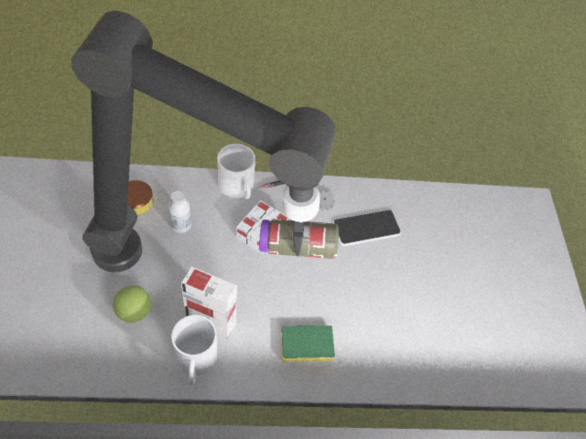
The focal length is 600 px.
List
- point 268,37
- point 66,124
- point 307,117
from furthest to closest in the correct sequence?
1. point 268,37
2. point 66,124
3. point 307,117

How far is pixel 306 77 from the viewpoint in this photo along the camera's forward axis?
2.73 m

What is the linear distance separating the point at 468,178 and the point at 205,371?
161.1cm

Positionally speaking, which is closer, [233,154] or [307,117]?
[307,117]

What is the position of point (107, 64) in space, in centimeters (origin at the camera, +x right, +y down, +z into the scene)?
(-25.6, -21.4, 83.5)

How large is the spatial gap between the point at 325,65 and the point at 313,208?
74.96 inches

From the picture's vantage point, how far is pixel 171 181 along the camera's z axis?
4.948 feet

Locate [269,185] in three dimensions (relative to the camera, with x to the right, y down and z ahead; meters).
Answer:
(-0.059, -0.087, 1.516)

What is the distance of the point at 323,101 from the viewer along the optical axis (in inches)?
104.37

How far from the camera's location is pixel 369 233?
146.3 cm

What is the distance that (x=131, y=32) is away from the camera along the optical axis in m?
0.86

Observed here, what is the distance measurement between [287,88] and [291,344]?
65.01 inches

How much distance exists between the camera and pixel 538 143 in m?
2.63

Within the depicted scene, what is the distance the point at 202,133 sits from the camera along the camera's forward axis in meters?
2.48

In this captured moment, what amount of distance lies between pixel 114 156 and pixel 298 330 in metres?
0.53

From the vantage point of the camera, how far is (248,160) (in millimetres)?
1494

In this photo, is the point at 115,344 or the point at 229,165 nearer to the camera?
the point at 115,344

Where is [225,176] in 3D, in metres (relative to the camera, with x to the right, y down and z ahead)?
(-0.160, -0.104, 1.435)

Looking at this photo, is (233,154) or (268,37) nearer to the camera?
(233,154)

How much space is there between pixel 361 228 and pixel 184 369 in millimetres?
540

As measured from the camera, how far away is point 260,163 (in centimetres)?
242.2

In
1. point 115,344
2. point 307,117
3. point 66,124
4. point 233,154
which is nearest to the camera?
point 307,117

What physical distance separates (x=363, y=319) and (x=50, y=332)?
667 mm
